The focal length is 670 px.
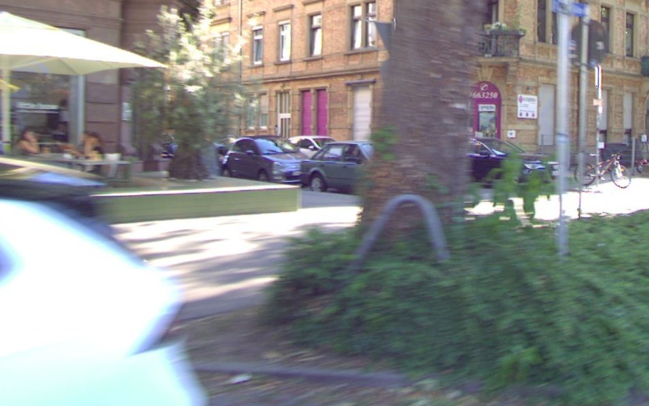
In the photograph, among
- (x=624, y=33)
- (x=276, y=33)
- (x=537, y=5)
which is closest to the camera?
(x=537, y=5)

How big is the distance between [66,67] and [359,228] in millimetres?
10571

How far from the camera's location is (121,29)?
15.7 meters

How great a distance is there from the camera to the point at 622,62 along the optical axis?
2958 centimetres

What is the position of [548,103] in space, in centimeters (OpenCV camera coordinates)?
(911, -388, 2685)

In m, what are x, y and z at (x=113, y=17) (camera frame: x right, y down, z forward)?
(-4.80, -4.08, 15.27)

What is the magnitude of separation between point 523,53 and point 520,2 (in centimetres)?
188

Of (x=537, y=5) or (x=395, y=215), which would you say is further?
(x=537, y=5)

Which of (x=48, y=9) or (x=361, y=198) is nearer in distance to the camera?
(x=361, y=198)

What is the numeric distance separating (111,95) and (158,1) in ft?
7.75

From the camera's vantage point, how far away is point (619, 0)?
29043 mm

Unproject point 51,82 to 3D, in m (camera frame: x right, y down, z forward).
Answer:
(-8.10, -3.45, 20.15)

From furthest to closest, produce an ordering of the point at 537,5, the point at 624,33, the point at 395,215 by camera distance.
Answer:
the point at 624,33, the point at 537,5, the point at 395,215

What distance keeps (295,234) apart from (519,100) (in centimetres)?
1850

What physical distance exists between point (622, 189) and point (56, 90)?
16.6 m

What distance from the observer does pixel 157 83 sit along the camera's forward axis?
455 inches

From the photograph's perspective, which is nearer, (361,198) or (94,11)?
(361,198)

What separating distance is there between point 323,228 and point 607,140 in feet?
71.9

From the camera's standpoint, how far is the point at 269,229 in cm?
934

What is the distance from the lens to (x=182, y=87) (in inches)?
460

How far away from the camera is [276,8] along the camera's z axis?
34405 mm

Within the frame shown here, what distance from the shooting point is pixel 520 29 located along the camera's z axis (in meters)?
23.9

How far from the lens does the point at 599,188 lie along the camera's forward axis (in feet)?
60.4
